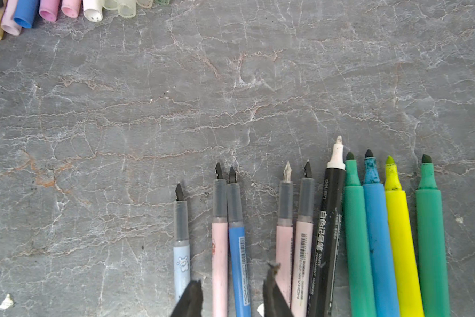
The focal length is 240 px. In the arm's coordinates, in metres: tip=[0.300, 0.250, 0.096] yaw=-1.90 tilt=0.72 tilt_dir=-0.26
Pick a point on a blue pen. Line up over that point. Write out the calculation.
Blue pen: at (239, 267)
Spot straight below the gripper: (233, 263)
Offset right in the image ≈ 0.004 m
Offset up in the image ≈ -0.002 m
Image right, in the arm's axes = (cos(yaw), sin(yaw)) = (cos(-1.90), sin(-1.90)) = (-0.323, -0.946)
Image up, in the arm's axes = (-sin(yaw), cos(yaw)) = (0.946, -0.323)
Move = offset right × image right + offset up × image up = 0.004 × (-0.323, -0.946) + (-0.002) × (0.946, -0.323) = (-0.003, -0.003) m
Goal = tip + move = (0.300, 0.250) + (-0.003, -0.003) = (0.297, 0.247) m
Distance to move = √((-0.003)² + (-0.003)²) = 0.004 m
Lined up before moving (within 0.02 m)? 0.004 < 0.02, so yes
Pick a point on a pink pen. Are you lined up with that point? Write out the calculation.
Pink pen: at (219, 267)
Spot straight below the gripper: (233, 263)
Offset right in the image ≈ -0.011 m
Offset up in the image ≈ -0.003 m
Image right, in the arm's axes = (cos(yaw), sin(yaw)) = (cos(-1.90), sin(-1.90)) = (-0.323, -0.946)
Image up, in the arm's axes = (-sin(yaw), cos(yaw)) = (0.946, -0.323)
Move = offset right × image right + offset up × image up = -0.011 × (-0.323, -0.946) + (-0.003) × (0.946, -0.323) = (0.001, 0.011) m
Goal = tip + move = (0.300, 0.250) + (0.001, 0.011) = (0.301, 0.261) m
Distance to move = √(0.001² + 0.011²) = 0.011 m
Lined up (within 0.02 m)? 0.011 < 0.02, so yes
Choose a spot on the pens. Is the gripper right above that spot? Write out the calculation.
Pens: at (326, 248)
Spot straight below the gripper: (233, 263)
Offset right in the image ≈ 0.065 m
Offset up in the image ≈ 0.010 m
Image right, in the arm's axes = (cos(yaw), sin(yaw)) = (cos(-1.90), sin(-1.90)) = (-0.323, -0.946)
Image up, in the arm's axes = (-sin(yaw), cos(yaw)) = (0.946, -0.323)
Move = offset right × image right + offset up × image up = 0.065 × (-0.323, -0.946) + 0.010 × (0.946, -0.323) = (-0.012, -0.065) m
Goal = tip + move = (0.300, 0.250) + (-0.012, -0.065) = (0.288, 0.185) m
Distance to move = √((-0.012)² + (-0.065)²) = 0.066 m
Lined up (within 0.02 m)? 0.066 ≥ 0.02, so no
